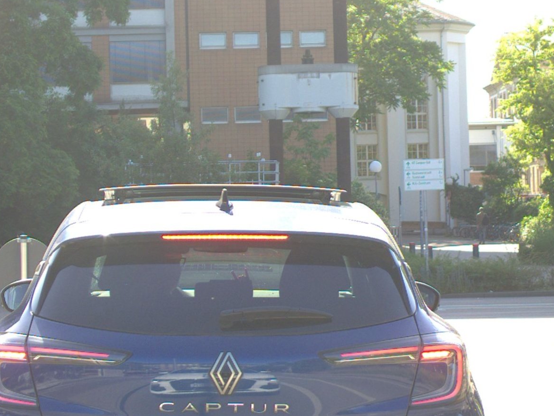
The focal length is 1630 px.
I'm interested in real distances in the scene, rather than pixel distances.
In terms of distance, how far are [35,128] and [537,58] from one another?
108 feet

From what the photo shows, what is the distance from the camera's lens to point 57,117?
174 feet

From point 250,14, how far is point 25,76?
27343mm

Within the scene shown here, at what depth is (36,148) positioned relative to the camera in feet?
176

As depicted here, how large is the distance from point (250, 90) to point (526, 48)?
13.6 meters

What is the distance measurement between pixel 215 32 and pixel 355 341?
75270mm

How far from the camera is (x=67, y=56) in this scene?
180 feet

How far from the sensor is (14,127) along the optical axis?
52.5 m

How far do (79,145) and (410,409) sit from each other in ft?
187

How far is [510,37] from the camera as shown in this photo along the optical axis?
78457 mm

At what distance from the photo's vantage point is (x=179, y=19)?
7975 centimetres

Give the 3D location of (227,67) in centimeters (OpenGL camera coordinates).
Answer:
(-242, 680, -7959)

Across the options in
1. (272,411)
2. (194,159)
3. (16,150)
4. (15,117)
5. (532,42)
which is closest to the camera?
(272,411)

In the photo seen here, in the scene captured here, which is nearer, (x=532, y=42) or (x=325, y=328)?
(x=325, y=328)

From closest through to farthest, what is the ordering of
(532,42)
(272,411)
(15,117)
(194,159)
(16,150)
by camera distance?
(272,411)
(194,159)
(15,117)
(16,150)
(532,42)

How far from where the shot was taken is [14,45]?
5409cm

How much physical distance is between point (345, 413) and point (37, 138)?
159ft

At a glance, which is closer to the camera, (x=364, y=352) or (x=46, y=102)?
(x=364, y=352)

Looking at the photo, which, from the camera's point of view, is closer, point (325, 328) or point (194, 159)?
point (325, 328)

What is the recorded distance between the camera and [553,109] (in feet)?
252

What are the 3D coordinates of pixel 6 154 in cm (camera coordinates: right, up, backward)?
(-1021, 198, -6149)

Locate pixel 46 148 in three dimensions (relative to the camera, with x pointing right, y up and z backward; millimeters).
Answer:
(-7596, 1943, -53832)

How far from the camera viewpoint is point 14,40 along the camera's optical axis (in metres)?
54.1
